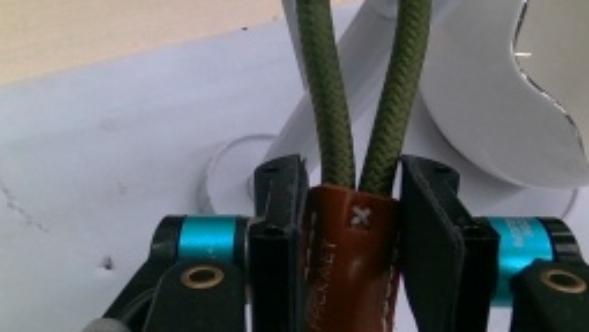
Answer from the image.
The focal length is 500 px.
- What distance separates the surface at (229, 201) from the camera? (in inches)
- about 8.6 in
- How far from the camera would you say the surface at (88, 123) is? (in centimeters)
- about 22.5 cm
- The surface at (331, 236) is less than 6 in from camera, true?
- yep
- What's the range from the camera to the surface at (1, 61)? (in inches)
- about 9.5 in
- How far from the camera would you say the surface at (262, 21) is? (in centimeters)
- about 31.2 cm
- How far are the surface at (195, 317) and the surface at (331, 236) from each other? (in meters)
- about 0.038 m
